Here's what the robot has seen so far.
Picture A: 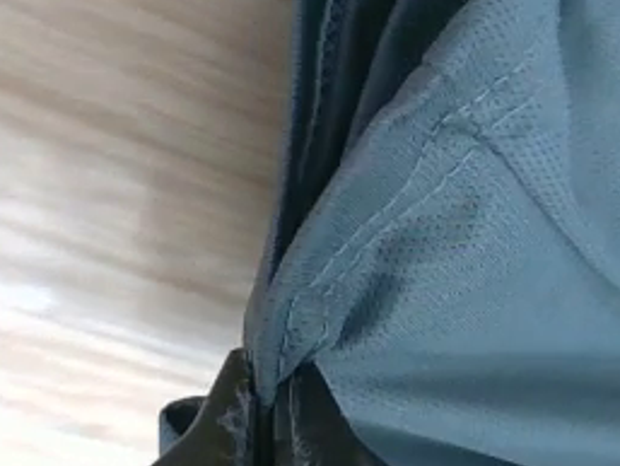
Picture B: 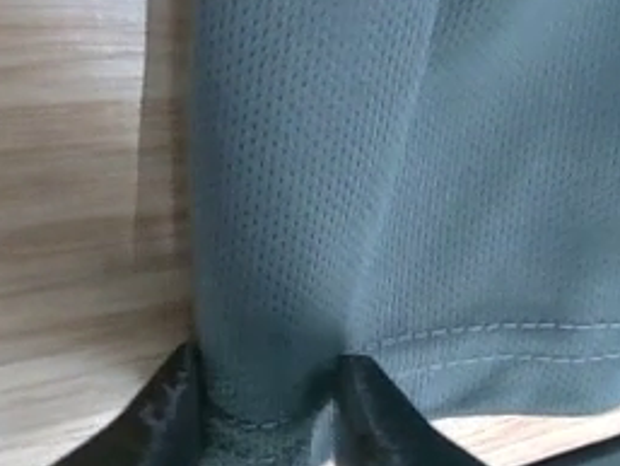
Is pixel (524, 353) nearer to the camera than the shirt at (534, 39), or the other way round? shirt at (534, 39)
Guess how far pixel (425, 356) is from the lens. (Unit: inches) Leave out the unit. 6.7
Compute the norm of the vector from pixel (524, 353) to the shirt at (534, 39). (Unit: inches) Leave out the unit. 2.5
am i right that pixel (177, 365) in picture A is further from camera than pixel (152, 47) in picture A yes
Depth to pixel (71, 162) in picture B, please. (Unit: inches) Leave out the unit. 4.8
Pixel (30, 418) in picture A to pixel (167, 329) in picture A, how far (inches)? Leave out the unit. 1.4
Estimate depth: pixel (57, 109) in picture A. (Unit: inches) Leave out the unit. 6.5
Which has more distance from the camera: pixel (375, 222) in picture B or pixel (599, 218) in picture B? pixel (599, 218) in picture B
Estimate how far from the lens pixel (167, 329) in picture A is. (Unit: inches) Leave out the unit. 7.6
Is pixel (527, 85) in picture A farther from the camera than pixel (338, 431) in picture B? yes
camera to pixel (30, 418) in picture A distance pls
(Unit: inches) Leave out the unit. 7.7
